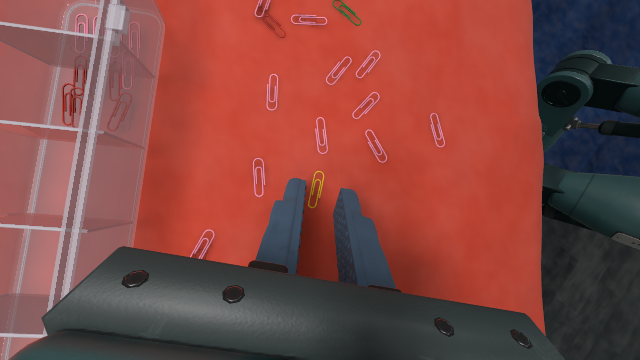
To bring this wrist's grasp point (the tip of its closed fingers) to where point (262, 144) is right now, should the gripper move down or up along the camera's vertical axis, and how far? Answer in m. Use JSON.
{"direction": "up", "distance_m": 0.037}

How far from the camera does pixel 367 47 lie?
0.634ft

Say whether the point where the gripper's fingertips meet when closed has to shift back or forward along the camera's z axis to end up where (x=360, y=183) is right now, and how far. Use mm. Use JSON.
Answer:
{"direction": "forward", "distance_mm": 32}

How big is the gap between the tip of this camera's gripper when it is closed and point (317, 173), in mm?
33

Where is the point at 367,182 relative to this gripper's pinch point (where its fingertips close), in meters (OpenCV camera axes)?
(0.036, -0.009, 0.033)

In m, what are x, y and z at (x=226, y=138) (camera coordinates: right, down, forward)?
(-0.067, -0.030, 0.176)

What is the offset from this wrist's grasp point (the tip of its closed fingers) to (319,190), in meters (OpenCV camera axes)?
(0.000, -0.003, 0.028)

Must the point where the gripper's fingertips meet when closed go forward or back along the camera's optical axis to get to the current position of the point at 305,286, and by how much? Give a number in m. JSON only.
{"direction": "back", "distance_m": 0.091}

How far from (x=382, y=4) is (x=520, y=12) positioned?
0.125m

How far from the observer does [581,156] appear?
107.4cm

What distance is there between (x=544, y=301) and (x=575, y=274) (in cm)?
18.3

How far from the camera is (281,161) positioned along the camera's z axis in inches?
7.06

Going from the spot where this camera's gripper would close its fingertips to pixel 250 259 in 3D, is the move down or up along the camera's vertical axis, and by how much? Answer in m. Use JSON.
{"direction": "down", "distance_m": 0.045}

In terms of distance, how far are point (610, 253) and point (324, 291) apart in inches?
63.58

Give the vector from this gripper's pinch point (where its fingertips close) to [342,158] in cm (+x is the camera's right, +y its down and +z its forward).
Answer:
(1.7, -2.7, 3.2)

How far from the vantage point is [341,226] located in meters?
0.125

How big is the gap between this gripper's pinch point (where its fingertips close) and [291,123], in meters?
0.064
